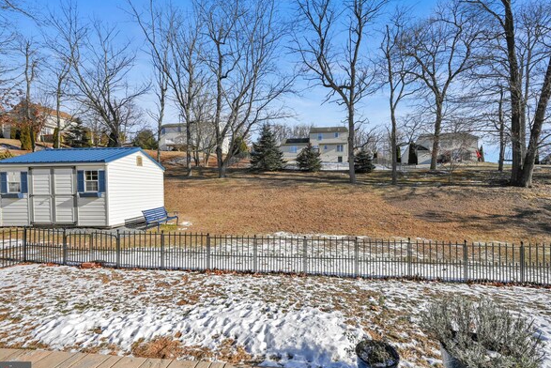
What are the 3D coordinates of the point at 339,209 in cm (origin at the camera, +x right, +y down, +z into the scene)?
(428, 173, 1850)

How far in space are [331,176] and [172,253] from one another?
22778mm

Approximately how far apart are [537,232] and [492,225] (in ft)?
5.90

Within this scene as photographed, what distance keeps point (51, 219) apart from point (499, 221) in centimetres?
2432

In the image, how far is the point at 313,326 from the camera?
483cm

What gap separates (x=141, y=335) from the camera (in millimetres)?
4437

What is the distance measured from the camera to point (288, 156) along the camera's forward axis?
5500 centimetres

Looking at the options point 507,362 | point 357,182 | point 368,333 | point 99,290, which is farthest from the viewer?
point 357,182

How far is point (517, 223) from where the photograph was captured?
1540 centimetres

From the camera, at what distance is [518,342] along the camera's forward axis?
3.14 m

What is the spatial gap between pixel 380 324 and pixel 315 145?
2097 inches

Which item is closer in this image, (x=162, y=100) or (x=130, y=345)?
(x=130, y=345)

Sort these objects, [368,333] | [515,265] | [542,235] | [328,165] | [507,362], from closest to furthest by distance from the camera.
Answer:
[507,362] → [368,333] → [515,265] → [542,235] → [328,165]

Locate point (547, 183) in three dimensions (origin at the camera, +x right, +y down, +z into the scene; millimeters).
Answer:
(20888, -49, 21601)

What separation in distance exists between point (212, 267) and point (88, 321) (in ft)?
13.7

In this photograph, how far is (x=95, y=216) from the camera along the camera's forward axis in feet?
44.0

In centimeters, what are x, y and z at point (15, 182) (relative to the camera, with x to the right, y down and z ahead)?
(-1336, -8, 1350)

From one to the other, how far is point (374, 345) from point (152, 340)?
3384mm

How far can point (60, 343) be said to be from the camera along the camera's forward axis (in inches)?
164

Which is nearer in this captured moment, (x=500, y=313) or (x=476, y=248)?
(x=500, y=313)

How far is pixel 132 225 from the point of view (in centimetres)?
1488

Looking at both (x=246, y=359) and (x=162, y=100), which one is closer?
(x=246, y=359)

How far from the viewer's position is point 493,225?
15.3m
